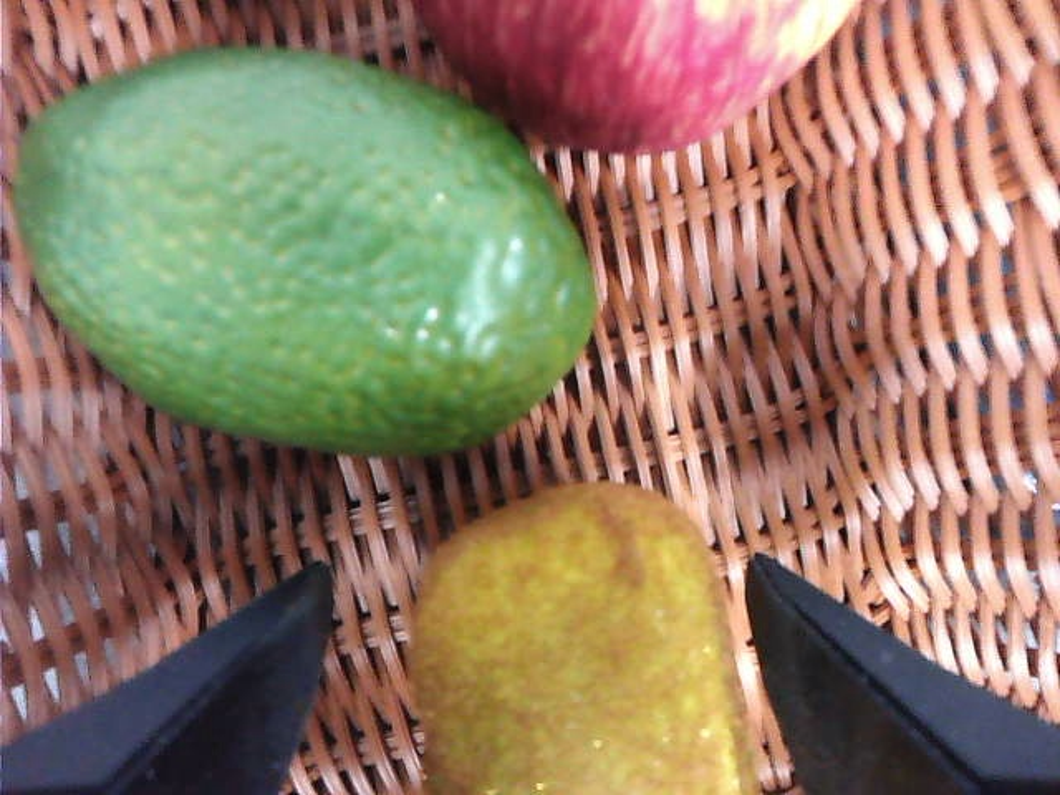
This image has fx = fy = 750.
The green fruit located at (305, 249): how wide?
roughly 5.3 centimeters
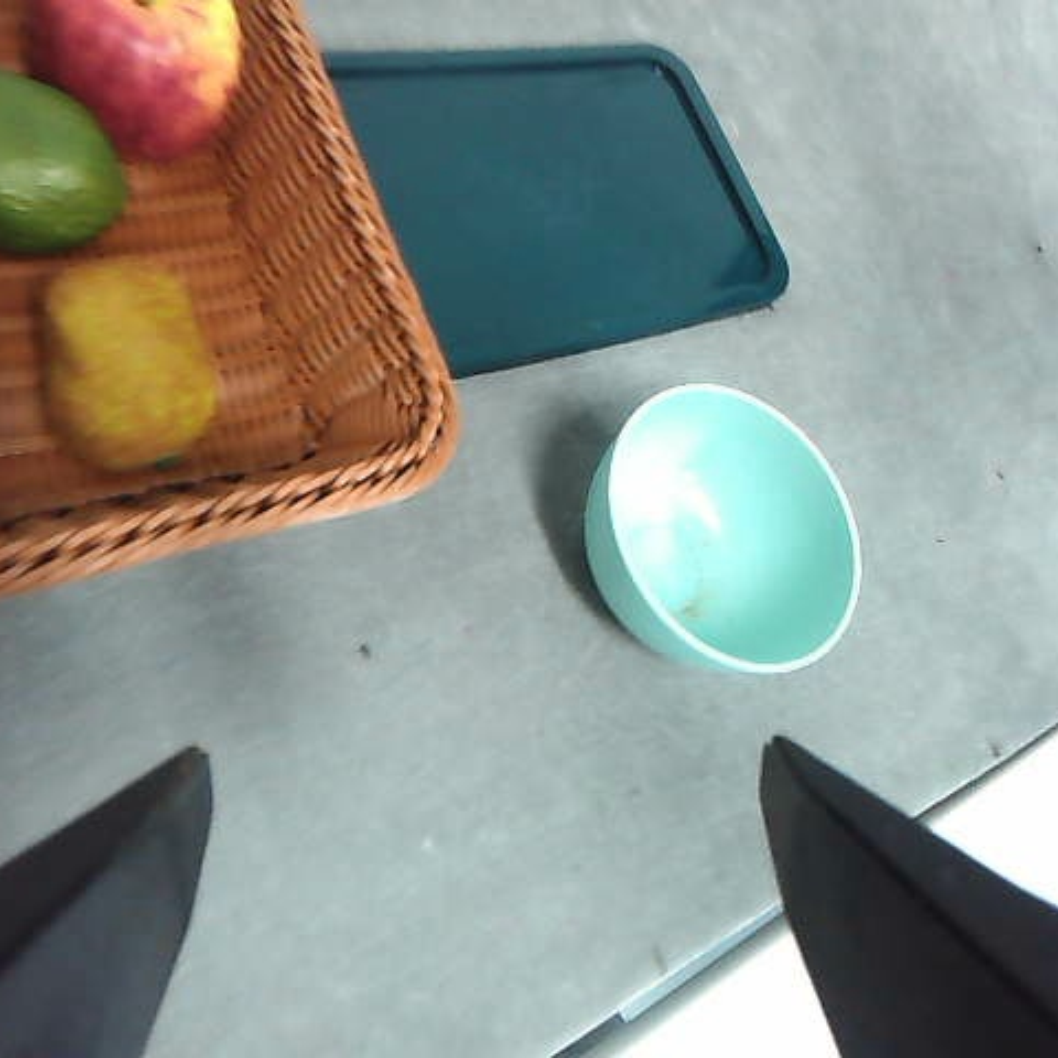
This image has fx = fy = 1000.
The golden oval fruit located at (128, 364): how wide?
roughly 5.0 centimeters
